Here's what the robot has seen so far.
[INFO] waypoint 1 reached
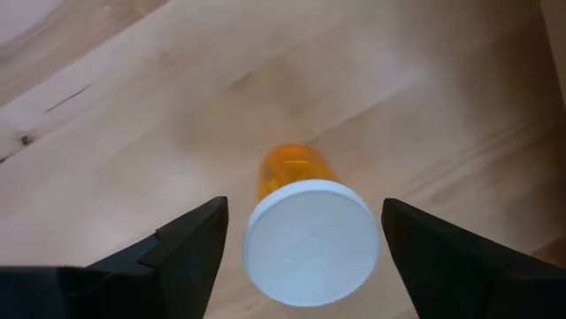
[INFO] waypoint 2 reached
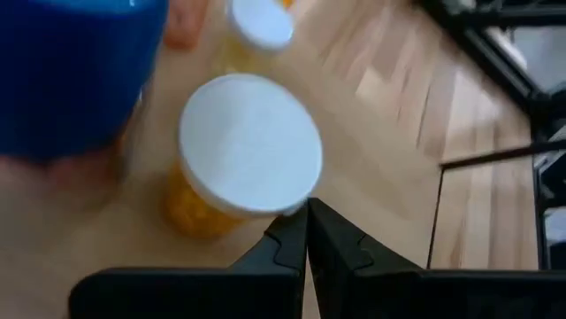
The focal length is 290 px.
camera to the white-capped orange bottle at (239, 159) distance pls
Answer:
Depth: 7.9cm.
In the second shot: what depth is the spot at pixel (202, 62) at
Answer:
About 16.8cm.
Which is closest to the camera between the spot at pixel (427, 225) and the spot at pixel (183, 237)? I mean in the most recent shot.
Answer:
The spot at pixel (183, 237).
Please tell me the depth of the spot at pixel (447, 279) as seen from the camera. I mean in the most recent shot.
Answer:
Depth: 3.5cm.
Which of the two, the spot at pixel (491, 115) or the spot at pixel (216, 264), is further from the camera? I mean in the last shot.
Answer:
That's the spot at pixel (491, 115).
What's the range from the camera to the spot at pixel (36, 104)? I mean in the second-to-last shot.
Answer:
The depth is 13.5cm.
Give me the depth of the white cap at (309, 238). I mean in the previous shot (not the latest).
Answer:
Around 8.9cm.
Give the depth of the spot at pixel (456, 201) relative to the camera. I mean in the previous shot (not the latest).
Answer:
That's 16.7cm.
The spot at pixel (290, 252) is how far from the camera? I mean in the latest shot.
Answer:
That's 6.5cm.
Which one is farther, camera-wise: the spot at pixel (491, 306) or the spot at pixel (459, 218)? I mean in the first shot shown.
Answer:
My answer is the spot at pixel (459, 218).
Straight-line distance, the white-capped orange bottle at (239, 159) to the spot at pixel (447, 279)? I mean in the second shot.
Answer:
Close to 5.7cm.
